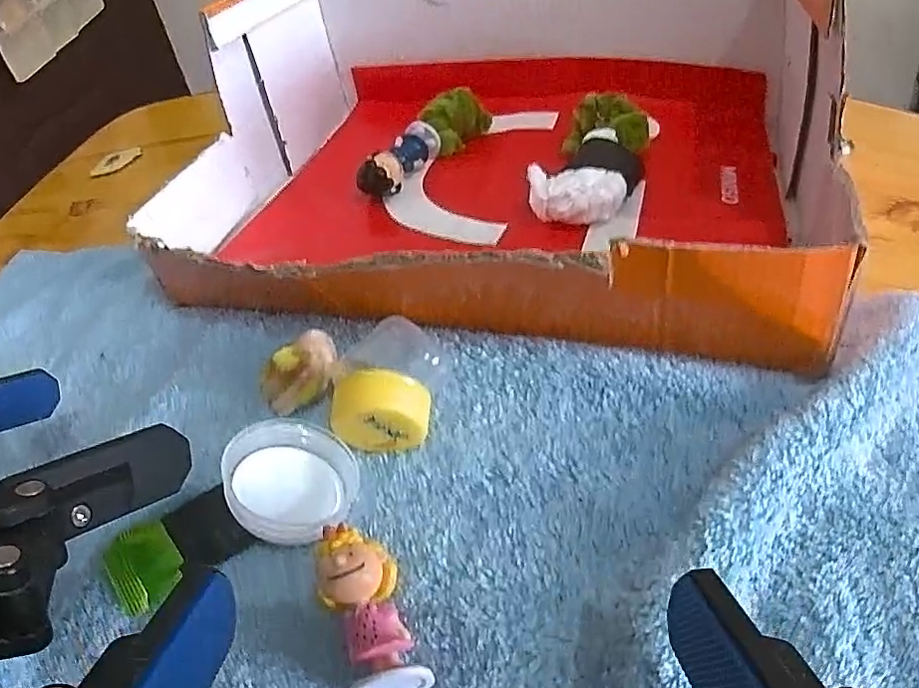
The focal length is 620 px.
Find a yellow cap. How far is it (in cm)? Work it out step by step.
Location: (378, 408)
Edges: (332, 405), (429, 416)
Size in pixels = √((429 - 332)² + (416 - 405)²) = 98 px
Physical size ≈ 2.8 cm
Depth = focal length · physical size / size in pixels = 620 · 2.8 / 98 = 17.7 cm
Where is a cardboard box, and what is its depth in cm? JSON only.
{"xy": [754, 13], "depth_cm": 24.3}
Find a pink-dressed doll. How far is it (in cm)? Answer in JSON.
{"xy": [355, 571], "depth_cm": 15.0}
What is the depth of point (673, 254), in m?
0.148
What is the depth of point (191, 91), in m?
1.456
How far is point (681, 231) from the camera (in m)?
0.229
